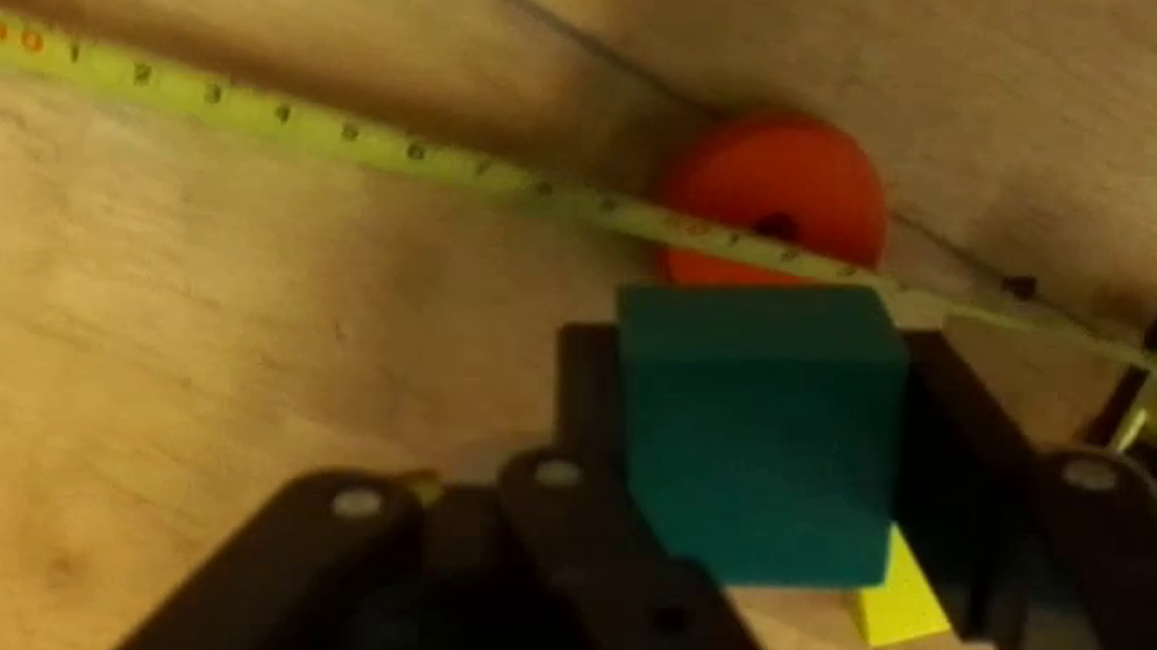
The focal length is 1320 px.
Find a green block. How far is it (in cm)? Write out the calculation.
Pixel: (762, 448)
Edge pixels: (759, 585), (763, 289)
Size in pixels = sqrt((763 - 759)**2 + (585 - 289)**2) = 296 px
Physical size ~ 3.6 cm
Distance from the camera = focal length * physical size / size in pixels = 1320 * 3.6 / 296 = 16.1 cm
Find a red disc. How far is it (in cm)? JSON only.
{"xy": [791, 188], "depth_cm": 20.3}
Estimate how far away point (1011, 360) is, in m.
0.231
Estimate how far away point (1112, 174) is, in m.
0.220
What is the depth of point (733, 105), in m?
0.208
